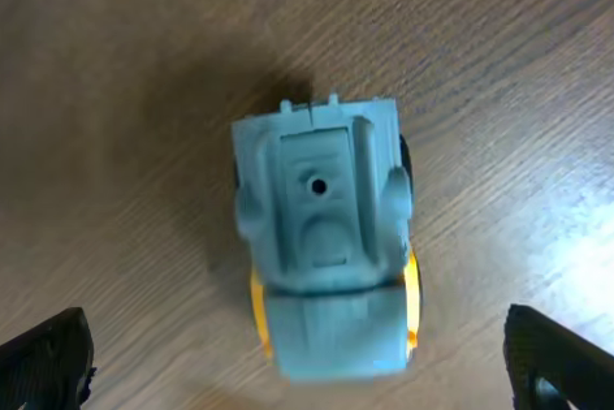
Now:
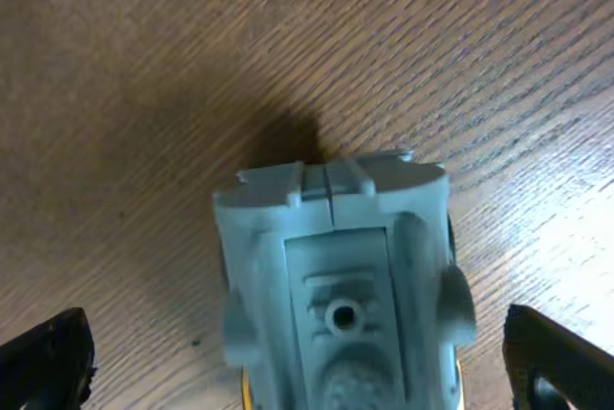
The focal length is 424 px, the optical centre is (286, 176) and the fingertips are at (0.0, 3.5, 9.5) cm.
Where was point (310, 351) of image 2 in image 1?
[297, 213]
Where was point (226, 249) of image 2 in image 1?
[239, 153]
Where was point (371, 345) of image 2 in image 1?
[337, 207]
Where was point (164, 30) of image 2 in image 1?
[191, 15]
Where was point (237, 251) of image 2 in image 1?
[248, 150]
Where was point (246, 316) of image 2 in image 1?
[253, 198]
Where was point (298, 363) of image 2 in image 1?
[289, 223]
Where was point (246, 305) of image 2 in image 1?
[254, 189]
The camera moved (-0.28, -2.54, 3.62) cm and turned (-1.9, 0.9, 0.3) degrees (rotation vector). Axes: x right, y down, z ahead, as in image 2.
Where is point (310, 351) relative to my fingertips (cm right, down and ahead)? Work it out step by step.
Same point in image 1: (297, 213)
Lens distortion: small
With the camera's turn undone = (297, 213) rotated by (1.9, -0.9, -0.3) degrees = (290, 199)
Shift in y = 199 - 351 = -152 px
Pixels from centre = 199 - 176 = 23 px
Depth = (focal length * move down - pixels from centre * move ahead) / shift = (424 * (-2.54) - 23 * 3.62) / (-152) = (-1076.96 - 83.26) / (-152) = -1160.22 / (-152) = 7.6 cm
Right of the camera = (x - centre x) * depth / focal length = (310 - 286) * 7.6 / 424 = 0.4 cm
Down from the camera = (y - centre y) * depth / focal length = (351 - 176) * 7.6 / 424 = 3.1 cm
Offset = (right, down, depth) - fingertips = (0.4, 3.1, 7.6) - (0.0, 3.5, 9.5) = (0.4, -0.4, -1.9) cm
Between the fingers? maybe
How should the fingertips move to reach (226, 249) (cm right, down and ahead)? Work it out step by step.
Same point in image 1: (239, 153)
Lens distortion: small
With the camera's turn undone = (239, 153) rotated by (1.9, -0.9, -0.3) degrees = (232, 139)
Shift in y = 139 - 249 = -110 px
Pixels from centre = 139 - 176 = -37 px
Depth = (focal length * move down - pixels from centre * move ahead) / shift = (424 * (-2.54) - (-37) * 3.62) / (-110) = (-1076.96 - (-133.94)) / (-110) = -943.02 / (-110) = 8.6 cm
Right of the camera = (x - centre x) * depth / focal length = (226 - 286) * 8.6 / 424 = -1.2 cm
Down from the camera = (y - centre y) * depth / focal length = (249 - 176) * 8.6 / 424 = 1.5 cm
Offset = (right, down, depth) - fingertips = (-1.2, 1.5, 8.6) - (0.0, 3.5, 9.5) = (-1.2, -2.0, -0.9) cm
Between the fingers? no
